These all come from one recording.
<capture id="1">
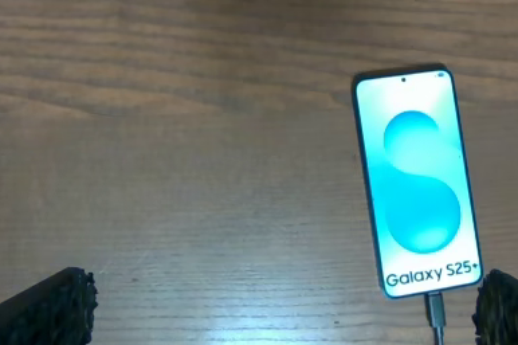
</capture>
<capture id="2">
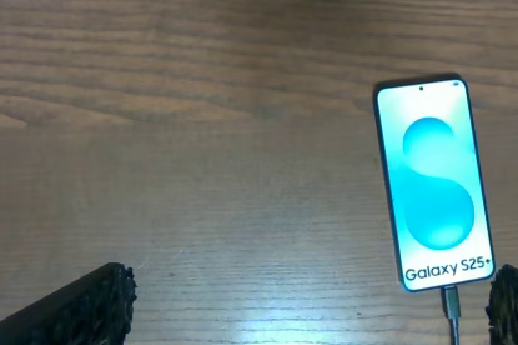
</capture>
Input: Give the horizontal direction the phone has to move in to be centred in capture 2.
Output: Left.
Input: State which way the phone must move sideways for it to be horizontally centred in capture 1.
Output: Left.
